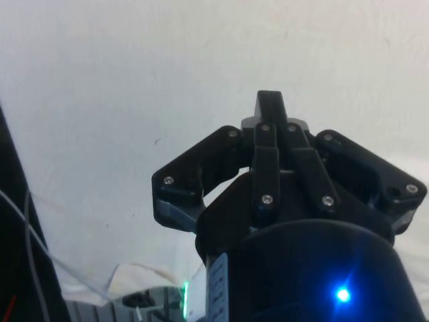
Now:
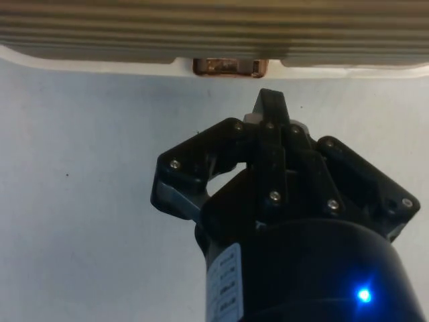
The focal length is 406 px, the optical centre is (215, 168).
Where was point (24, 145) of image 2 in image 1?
out of view
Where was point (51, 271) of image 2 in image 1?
[91, 86]
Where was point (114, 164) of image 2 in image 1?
out of view
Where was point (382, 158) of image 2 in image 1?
out of view
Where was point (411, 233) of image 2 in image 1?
[398, 60]
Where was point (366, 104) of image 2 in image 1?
out of view
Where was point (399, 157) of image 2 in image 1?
out of view
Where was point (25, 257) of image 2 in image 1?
[70, 72]
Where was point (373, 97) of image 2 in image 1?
out of view
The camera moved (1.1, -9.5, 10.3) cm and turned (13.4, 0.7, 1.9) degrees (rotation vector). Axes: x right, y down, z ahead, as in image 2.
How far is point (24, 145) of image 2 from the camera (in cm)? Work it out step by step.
In image 1: out of view, so can't triangulate
Depth by eye: about 42.1 cm
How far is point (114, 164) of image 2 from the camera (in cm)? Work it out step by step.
In image 1: out of view, so can't triangulate
Depth by eye: about 43.1 cm
